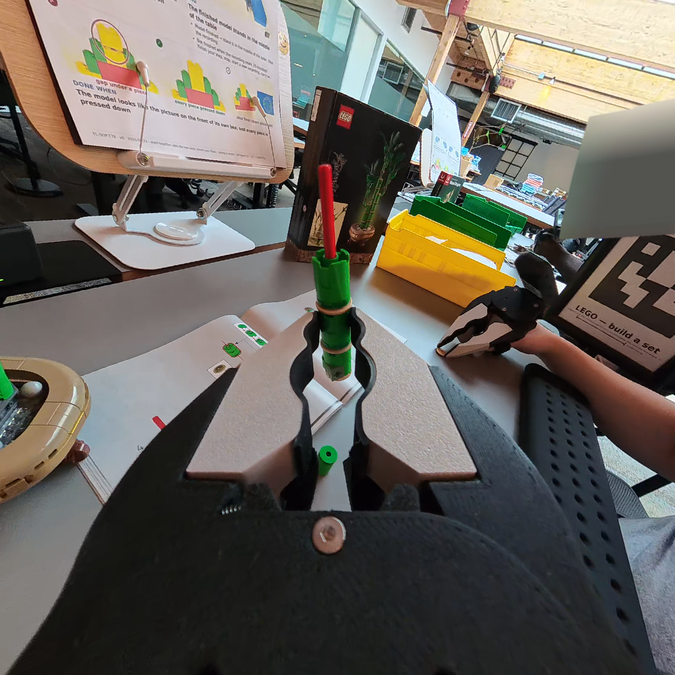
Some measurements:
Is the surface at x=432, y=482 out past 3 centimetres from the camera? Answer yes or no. yes
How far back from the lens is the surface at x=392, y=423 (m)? about 0.075 metres
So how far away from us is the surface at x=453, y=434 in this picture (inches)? about 2.8 inches
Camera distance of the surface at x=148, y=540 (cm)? about 5.3 centimetres
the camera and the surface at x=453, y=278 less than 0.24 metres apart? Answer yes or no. no
